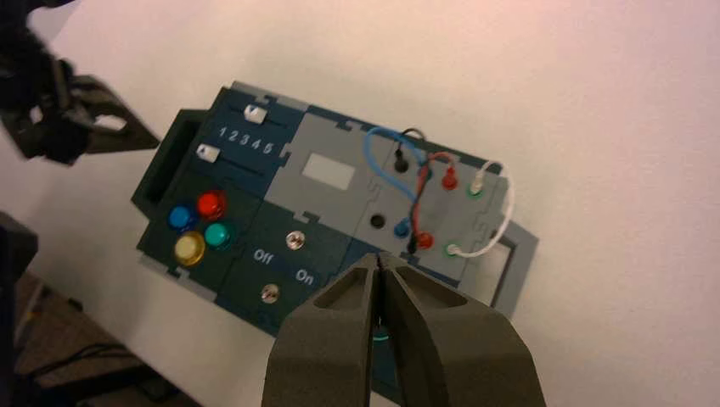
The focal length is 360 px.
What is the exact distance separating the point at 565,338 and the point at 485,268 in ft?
0.34

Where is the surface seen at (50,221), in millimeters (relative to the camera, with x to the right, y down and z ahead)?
(-444, 29, 516)

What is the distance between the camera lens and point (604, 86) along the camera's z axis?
406mm

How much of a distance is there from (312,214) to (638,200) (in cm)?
33.2

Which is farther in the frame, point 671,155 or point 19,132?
point 671,155

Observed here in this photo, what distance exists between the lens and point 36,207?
0.53 metres

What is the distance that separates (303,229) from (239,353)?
0.18 metres

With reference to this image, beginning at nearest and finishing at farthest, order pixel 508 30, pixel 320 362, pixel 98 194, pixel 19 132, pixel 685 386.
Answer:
1. pixel 320 362
2. pixel 19 132
3. pixel 685 386
4. pixel 508 30
5. pixel 98 194

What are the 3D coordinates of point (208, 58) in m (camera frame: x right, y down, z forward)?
(-0.222, -0.212, 0.533)

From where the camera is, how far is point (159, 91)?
53.5cm

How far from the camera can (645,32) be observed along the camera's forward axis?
1.354 feet

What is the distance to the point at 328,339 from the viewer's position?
75 mm

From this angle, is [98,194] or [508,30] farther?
[98,194]

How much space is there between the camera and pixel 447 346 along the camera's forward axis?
7.2 centimetres

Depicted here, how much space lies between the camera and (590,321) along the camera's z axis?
0.35 metres

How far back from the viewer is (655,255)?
352 millimetres

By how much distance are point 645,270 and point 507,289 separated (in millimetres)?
172

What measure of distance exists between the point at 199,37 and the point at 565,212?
555 millimetres

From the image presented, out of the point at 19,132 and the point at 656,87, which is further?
the point at 656,87

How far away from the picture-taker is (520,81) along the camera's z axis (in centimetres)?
42.7

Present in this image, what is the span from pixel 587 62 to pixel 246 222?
1.389 feet

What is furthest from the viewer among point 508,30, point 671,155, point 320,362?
point 508,30

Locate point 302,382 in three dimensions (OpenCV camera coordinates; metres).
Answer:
(-0.011, 0.035, 0.069)
